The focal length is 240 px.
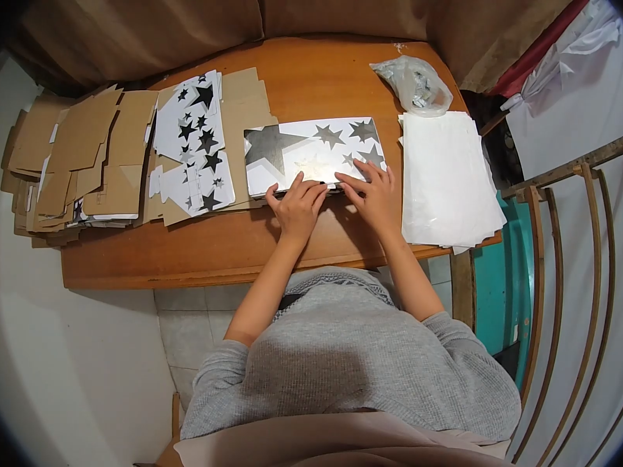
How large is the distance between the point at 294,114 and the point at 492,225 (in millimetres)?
623

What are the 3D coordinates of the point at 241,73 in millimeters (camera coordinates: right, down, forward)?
(-219, -487, 591)

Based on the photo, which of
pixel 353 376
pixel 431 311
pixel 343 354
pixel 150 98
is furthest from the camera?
pixel 150 98

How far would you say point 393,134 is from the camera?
0.568 metres

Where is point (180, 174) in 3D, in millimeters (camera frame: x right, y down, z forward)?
(-331, -146, 524)

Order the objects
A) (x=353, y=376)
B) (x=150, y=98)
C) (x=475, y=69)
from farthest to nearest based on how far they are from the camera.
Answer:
(x=475, y=69) → (x=150, y=98) → (x=353, y=376)

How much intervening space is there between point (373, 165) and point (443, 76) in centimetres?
53.8

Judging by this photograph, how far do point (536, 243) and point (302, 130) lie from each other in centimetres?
74.0

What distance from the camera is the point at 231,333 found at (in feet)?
1.180

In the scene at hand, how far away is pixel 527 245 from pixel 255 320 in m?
1.032

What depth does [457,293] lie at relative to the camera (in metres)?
1.044

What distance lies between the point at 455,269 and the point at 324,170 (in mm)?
956

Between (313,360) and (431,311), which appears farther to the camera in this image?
(431,311)

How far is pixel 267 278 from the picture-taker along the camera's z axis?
398mm

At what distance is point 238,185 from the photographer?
1.743ft

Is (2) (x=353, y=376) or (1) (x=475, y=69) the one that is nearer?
(2) (x=353, y=376)

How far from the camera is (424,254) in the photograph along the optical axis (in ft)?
1.818

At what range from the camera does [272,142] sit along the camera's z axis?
453 mm

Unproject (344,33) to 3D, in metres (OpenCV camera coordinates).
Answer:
(0.105, -0.698, 0.614)

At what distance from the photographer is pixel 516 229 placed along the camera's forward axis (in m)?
0.695

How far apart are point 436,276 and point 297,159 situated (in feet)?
3.778

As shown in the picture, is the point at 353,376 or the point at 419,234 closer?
the point at 353,376

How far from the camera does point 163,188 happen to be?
524 millimetres
